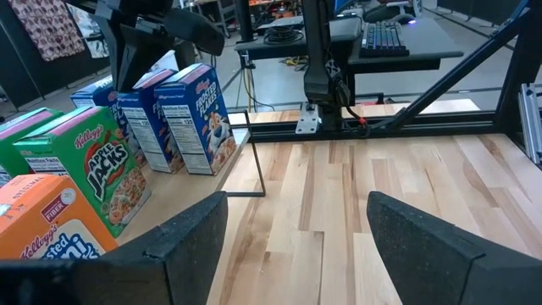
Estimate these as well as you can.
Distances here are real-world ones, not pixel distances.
Point (389, 174) and point (463, 165) sit about 14cm from each other.
Point (413, 291) and point (396, 152) sit about 55cm from each other.
distance from point (330, 185) to point (522, 236) is roughly 28cm
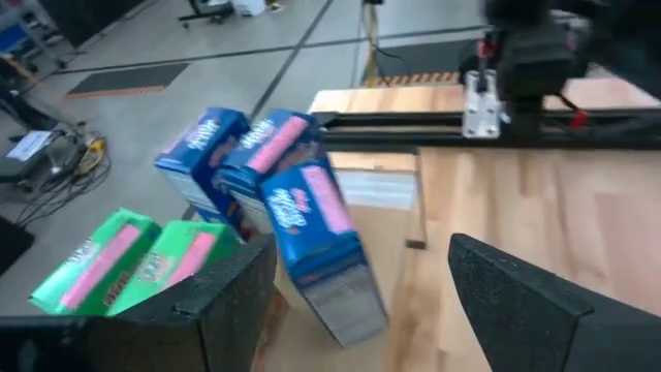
Point (168, 95) and point (76, 142) sit about 83cm from each other.
Point (92, 81) and point (153, 140) sit about 194cm from each other.
distance from point (40, 50) to point (389, 113) is roughly 564cm
